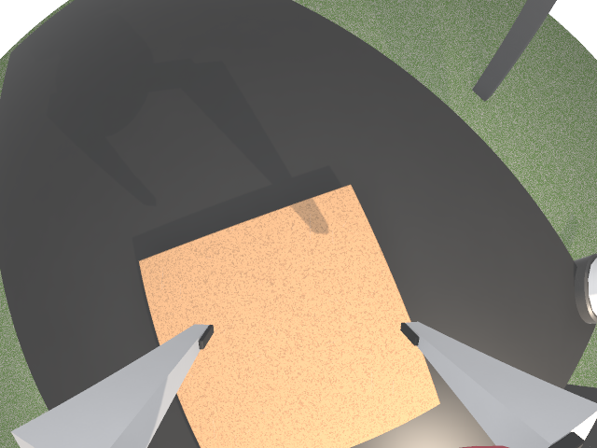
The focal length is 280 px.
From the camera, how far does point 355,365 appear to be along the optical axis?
18.5 cm

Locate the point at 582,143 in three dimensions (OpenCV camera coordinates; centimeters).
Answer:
(185.0, -52.6, 107.9)

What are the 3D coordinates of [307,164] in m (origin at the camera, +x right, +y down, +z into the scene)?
(0.008, -0.056, 0.260)

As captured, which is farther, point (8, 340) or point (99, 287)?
point (8, 340)

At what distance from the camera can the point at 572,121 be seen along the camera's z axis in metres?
1.130

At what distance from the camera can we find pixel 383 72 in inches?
11.89

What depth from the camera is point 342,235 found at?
0.709 ft

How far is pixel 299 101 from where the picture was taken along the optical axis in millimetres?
285

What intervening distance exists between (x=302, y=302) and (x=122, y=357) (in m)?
0.179

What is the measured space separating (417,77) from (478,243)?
123.3cm

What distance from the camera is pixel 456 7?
1449mm

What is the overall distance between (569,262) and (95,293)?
0.536 metres

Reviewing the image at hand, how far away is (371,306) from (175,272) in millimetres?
156

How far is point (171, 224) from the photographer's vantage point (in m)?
0.242

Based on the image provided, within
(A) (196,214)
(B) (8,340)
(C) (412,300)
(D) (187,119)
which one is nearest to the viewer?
(C) (412,300)

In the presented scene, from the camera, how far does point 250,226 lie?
0.219 meters

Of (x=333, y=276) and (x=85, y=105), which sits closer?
(x=333, y=276)

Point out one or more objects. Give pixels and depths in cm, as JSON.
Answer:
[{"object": "box", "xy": [291, 329], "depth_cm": 19.4}]
